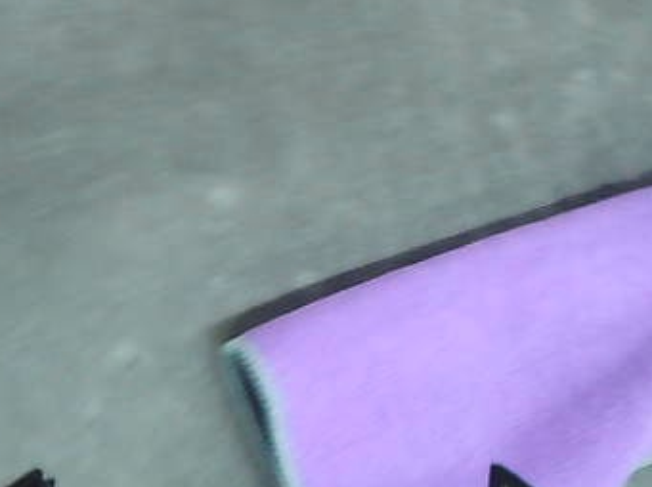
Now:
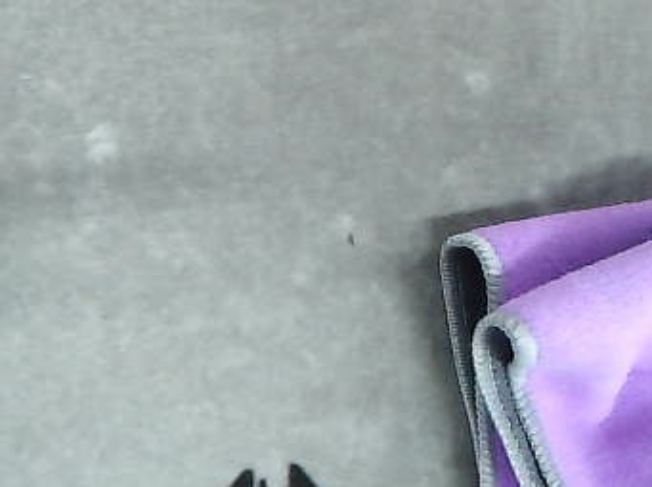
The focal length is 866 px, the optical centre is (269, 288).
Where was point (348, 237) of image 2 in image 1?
[131, 363]
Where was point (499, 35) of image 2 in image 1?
[237, 148]
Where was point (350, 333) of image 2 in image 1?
[149, 445]
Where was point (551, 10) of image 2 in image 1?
[282, 113]
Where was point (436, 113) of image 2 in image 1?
[191, 232]
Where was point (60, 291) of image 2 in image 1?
out of view
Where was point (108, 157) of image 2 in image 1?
out of view
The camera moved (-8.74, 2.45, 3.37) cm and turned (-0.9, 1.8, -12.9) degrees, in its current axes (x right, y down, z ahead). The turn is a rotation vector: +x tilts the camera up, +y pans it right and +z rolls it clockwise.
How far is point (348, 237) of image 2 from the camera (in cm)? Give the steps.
Same point in image 1: (131, 363)
Lens distortion: small
With the camera's turn undone = (131, 363) rotated by (0.9, -1.8, 12.9) degrees = (91, 314)
Disparity in x = 91 - 348 = -257 px
Pixels from centre = 91 - 269 = -178 px
Depth = (focal length * move right - pixels from centre * move ahead) / disparity = (866 * (-8.74) - (-178) * 3.37) / (-257) = (-7568.84 - (-599.86)) / (-257) = -6968.98 / (-257) = 27.1 cm
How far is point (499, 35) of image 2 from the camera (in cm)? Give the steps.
Same point in image 1: (237, 148)
Lens distortion: small
With the camera's turn undone = (237, 148) rotated by (0.9, -1.8, 12.9) degrees = (244, 127)
Disparity in x = 244 - 499 = -255 px
Pixels from centre = 244 - 269 = -25 px
Depth = (focal length * move right - pixels from centre * move ahead) / disparity = (866 * (-8.74) - (-25) * 3.37) / (-255) = (-7568.84 - (-84.25)) / (-255) = -7484.59 / (-255) = 29.4 cm
